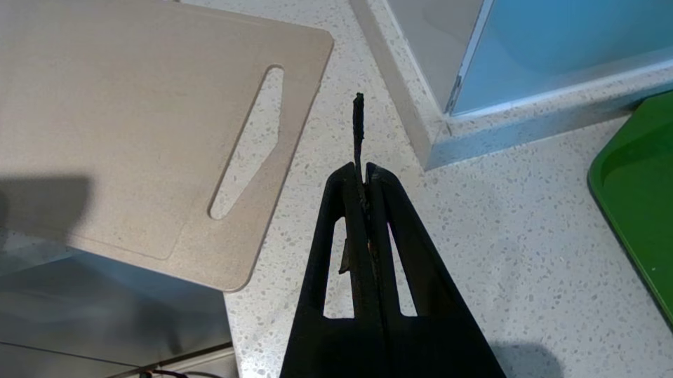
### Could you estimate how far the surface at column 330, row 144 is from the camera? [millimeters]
The surface at column 330, row 144 sits about 356 millimeters away.

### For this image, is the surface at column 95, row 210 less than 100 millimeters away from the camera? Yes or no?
no

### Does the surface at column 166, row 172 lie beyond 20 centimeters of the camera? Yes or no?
yes

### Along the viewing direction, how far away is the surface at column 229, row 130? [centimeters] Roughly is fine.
36 centimeters.

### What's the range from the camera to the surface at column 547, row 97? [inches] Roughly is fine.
I'd estimate 13 inches.

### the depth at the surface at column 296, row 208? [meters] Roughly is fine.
Depth: 0.33 meters.

